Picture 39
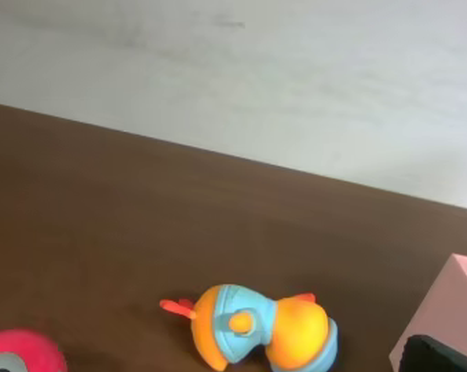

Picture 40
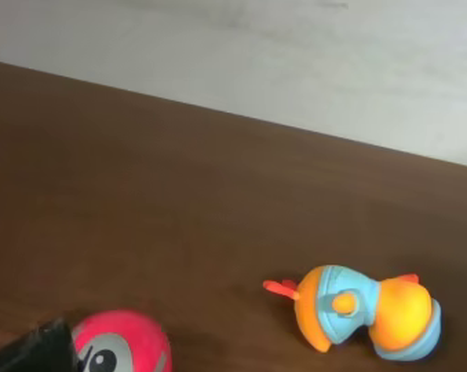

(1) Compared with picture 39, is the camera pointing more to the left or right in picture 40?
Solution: left
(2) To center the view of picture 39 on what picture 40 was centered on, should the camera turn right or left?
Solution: left
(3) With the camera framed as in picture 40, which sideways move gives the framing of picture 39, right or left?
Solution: right
